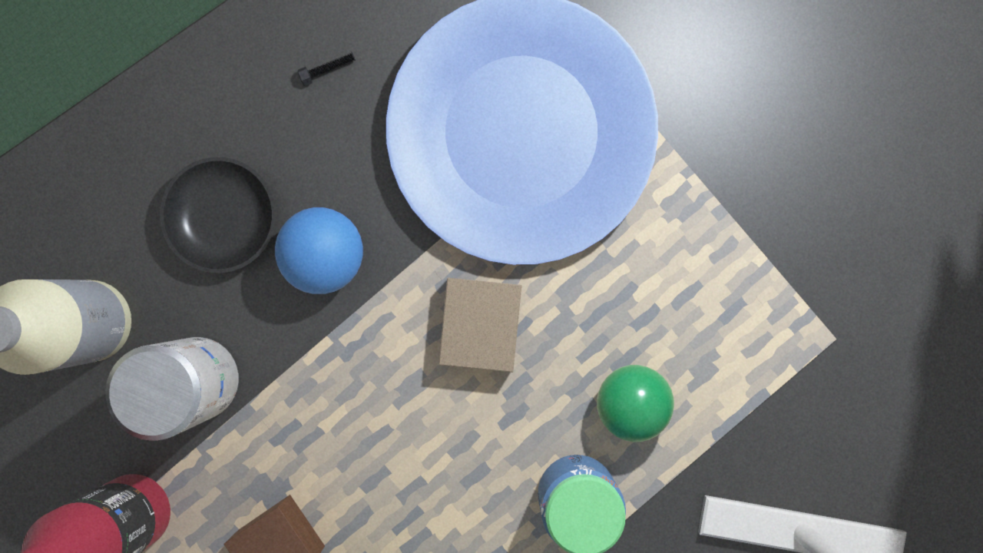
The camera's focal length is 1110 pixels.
Operator: Next, the distance between the surface at x=223, y=213 and the surface at x=508, y=31. Round it.
Robot: Close to 27cm.
Operator: In this photo, does the jar at pixel x=581, y=504 lie less than 50cm from the point the shot was taken from? Answer yes or no.
Robot: no
Operator: At what distance from the camera does the ball at pixel x=635, y=403 appear? Round it.
Robot: Looks like 82cm.
Operator: Where along the depth axis is the plate at pixel x=521, y=129, counting from the camera? Round it.
Robot: The camera is 88cm from the plate at pixel x=521, y=129.
